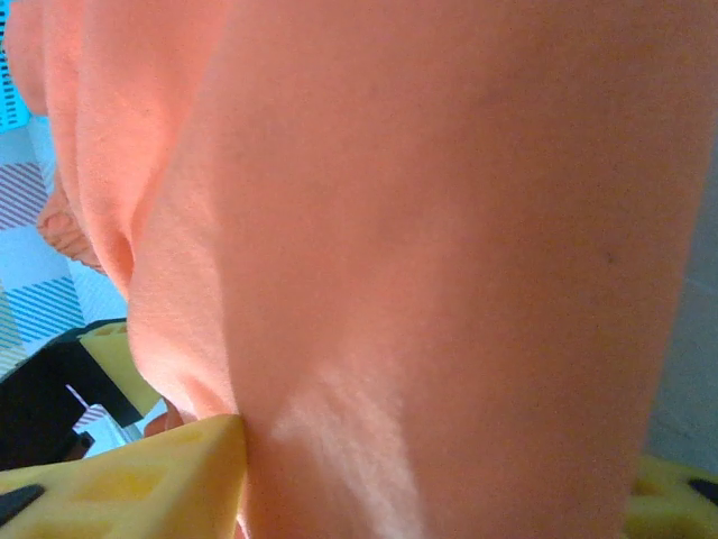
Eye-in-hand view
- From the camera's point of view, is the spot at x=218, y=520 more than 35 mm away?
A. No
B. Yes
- B
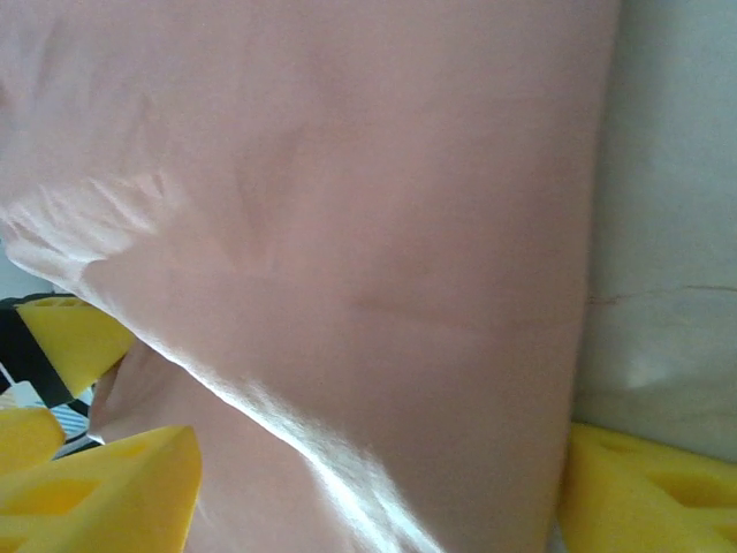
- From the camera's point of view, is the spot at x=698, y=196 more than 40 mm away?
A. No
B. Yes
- B
